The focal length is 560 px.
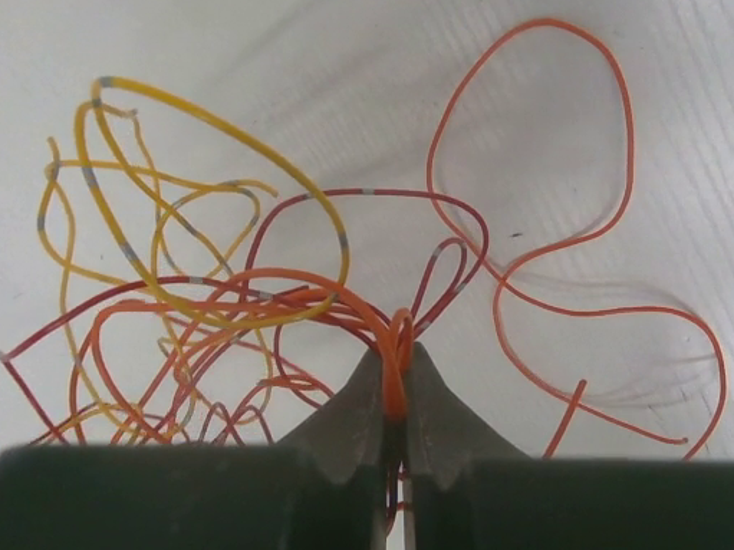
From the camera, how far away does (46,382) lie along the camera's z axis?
388 millimetres

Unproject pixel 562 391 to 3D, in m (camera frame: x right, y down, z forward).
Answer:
(0.089, 0.052, 0.246)

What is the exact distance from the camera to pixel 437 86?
0.198 m

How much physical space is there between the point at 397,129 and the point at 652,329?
12.9 centimetres

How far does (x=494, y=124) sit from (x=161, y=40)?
0.445ft

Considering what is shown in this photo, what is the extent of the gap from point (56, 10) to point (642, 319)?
0.270 m

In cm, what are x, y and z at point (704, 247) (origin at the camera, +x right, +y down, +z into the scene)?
(12.3, -1.0, 19.5)

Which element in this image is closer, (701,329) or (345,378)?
(701,329)

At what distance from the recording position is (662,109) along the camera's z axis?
17.7 cm

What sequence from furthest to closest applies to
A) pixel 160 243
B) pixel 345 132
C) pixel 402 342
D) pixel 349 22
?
pixel 160 243
pixel 345 132
pixel 349 22
pixel 402 342

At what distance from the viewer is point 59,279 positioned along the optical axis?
32.7 cm

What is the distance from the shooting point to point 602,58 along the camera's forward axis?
0.175 meters

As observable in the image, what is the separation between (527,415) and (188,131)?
19.9 cm

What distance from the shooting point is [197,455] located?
3.4 centimetres

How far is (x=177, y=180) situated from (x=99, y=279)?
0.093 metres

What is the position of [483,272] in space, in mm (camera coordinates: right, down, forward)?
(49, -1, 229)

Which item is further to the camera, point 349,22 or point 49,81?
point 49,81

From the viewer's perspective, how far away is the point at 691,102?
0.173m

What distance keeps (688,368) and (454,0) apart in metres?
0.169

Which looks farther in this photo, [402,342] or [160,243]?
[160,243]

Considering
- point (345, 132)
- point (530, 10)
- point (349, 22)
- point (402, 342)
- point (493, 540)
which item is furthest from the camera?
point (345, 132)

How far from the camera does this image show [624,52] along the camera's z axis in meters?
0.172

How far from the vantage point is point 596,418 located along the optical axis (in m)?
0.246
